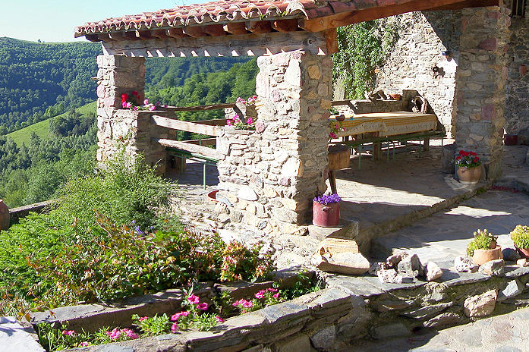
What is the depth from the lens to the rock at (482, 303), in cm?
524.6
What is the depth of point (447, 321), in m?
5.20
